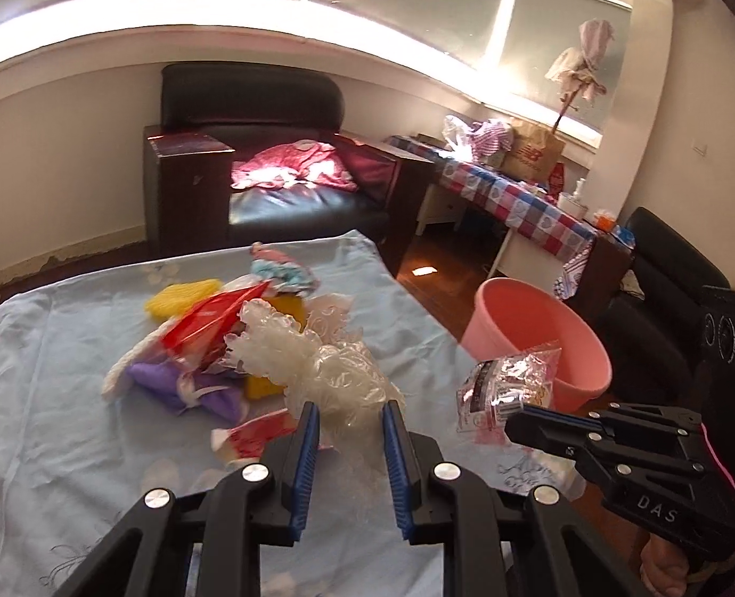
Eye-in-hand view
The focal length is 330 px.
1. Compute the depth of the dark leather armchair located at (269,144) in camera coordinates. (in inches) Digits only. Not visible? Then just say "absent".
45
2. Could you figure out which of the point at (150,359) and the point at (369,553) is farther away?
point at (150,359)
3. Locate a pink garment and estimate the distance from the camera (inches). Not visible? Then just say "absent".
(296,168), 45 inches
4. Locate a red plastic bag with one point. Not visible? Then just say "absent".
(216,314)
